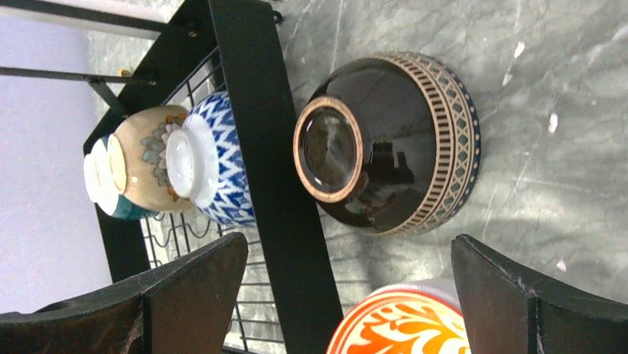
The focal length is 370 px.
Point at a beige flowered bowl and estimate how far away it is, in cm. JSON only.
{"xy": [136, 142], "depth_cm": 32.6}
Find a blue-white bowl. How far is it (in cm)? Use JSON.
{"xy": [203, 154], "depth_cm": 25.0}
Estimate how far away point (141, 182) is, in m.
0.33
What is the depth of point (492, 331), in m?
0.10
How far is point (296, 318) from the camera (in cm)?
22.5
